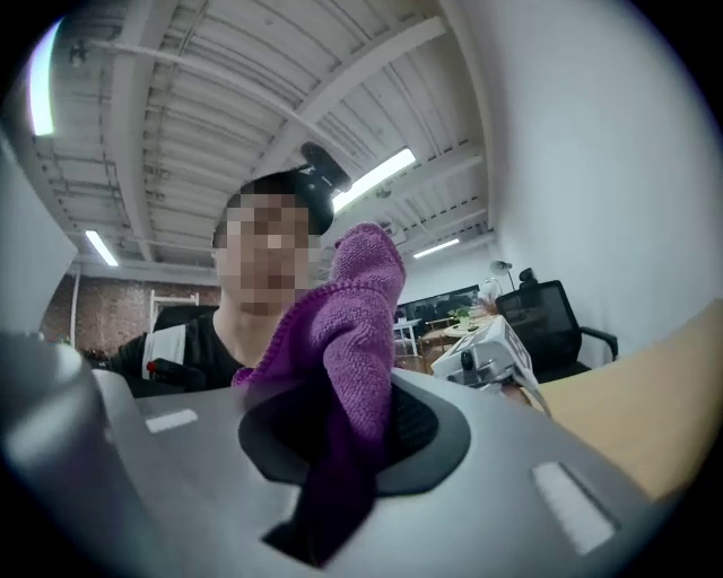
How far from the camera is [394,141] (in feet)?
5.060

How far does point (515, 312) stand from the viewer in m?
1.129

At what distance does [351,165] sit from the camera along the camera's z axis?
5.843 feet

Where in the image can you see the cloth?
[349, 329]

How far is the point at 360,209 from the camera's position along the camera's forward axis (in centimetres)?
263.0

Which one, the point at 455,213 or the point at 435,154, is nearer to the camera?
the point at 435,154

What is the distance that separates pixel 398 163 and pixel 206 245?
325.2 centimetres

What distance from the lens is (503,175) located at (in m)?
1.468

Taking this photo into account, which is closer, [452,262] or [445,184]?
[445,184]

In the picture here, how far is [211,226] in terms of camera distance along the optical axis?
205.9 cm

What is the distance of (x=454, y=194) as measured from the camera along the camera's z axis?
102.92 inches

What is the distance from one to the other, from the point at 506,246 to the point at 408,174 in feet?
7.768

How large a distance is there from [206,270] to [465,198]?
17.305ft

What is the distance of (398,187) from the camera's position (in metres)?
2.182

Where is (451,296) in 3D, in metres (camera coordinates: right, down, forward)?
(2.347, 0.372, 4.100)

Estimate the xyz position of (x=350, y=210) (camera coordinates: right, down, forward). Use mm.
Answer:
(-163, -1187, 2702)

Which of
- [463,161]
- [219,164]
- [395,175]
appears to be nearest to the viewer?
[219,164]

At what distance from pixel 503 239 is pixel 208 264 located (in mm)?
5870
